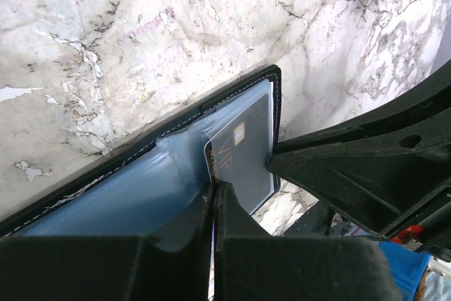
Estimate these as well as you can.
Operator: Does the black VIP credit card near (238, 148) lie on the left-hand or right-hand side of the gripper?
Robot: Looks like right.
Operator: Depth reading at the black VIP credit card near (238, 148)? Roughly is fine.
Robot: Estimated at 0.15 m.
